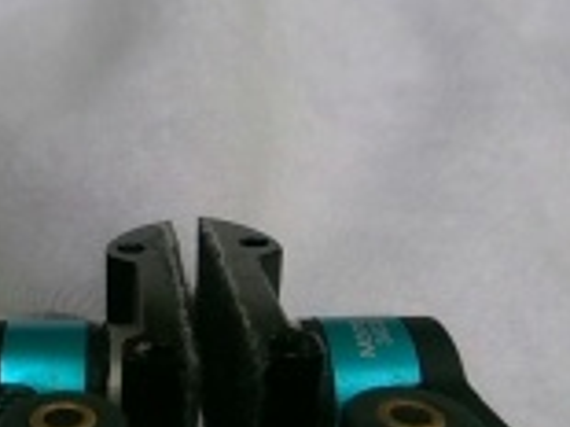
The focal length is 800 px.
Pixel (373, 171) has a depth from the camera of 23.5 centimeters.
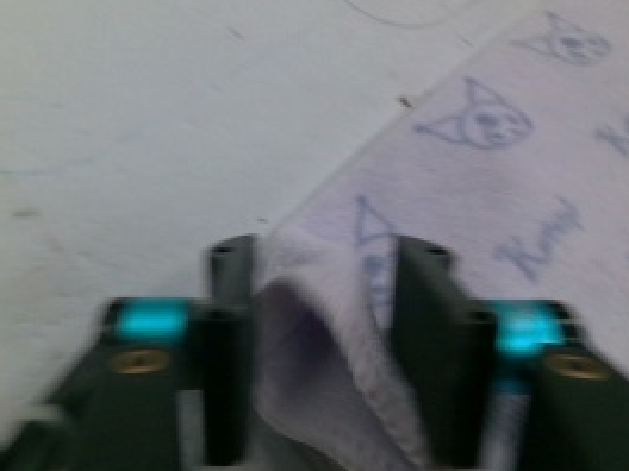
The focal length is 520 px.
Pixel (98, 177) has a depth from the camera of 12.7 centimeters.
